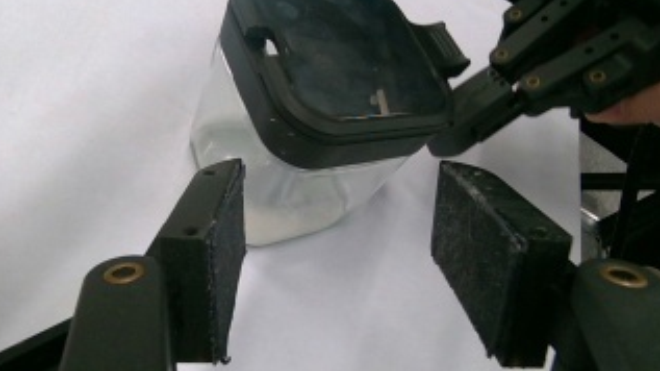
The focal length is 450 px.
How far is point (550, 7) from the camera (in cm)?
19.4
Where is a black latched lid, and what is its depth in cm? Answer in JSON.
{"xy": [342, 69], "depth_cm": 15.5}
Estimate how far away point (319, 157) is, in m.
0.150
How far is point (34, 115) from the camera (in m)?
0.198
